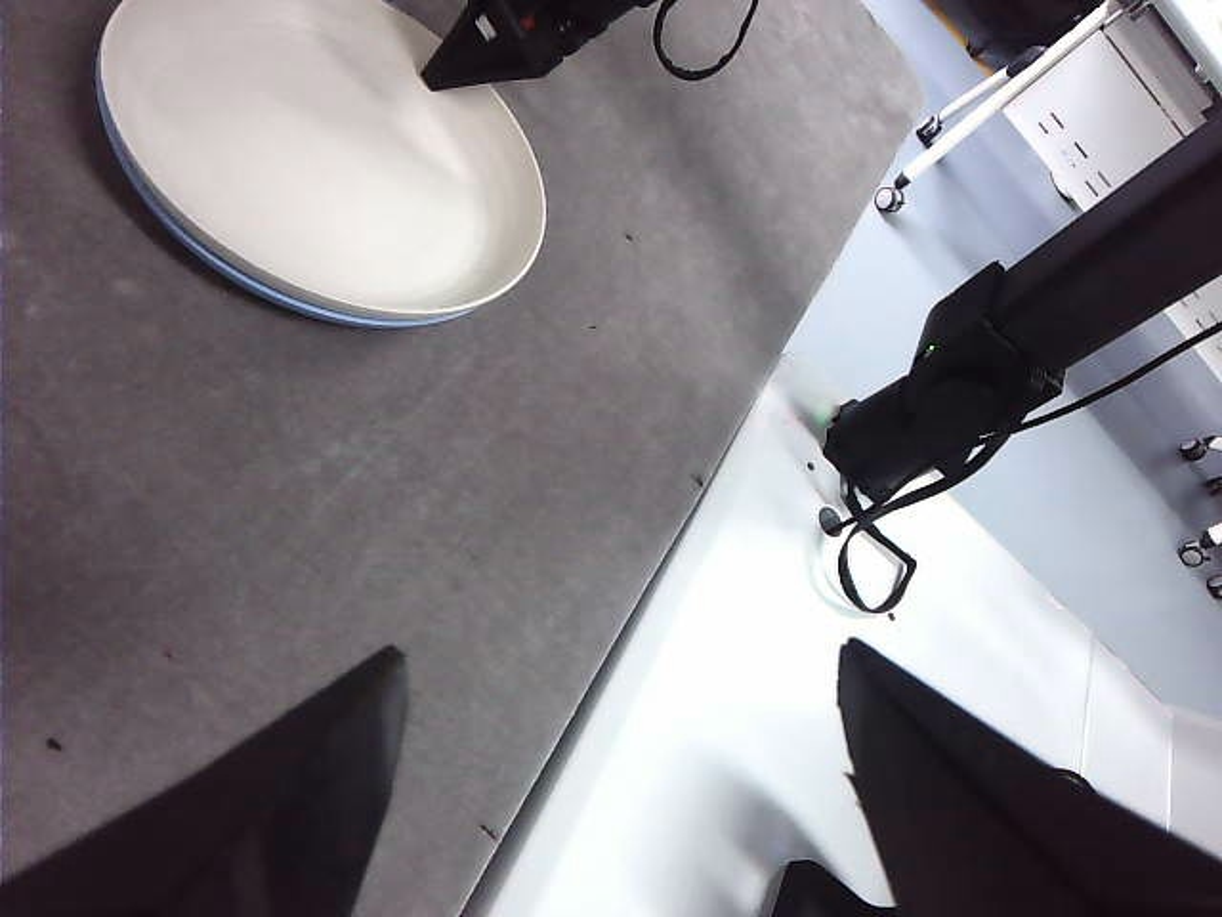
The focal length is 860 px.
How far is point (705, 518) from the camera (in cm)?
48.7
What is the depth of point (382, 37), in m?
0.466
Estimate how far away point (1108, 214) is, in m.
0.401
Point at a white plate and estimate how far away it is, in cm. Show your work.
Position in the image: (277, 128)
Endpoints: (125, 162), (535, 162)
Span in the image = 535 - 125 = 410 px
True span ≈ 20.8 cm
Distance from the camera = focal length * true span / span in the image = 860 * 20.8 / 410 = 43.6 cm
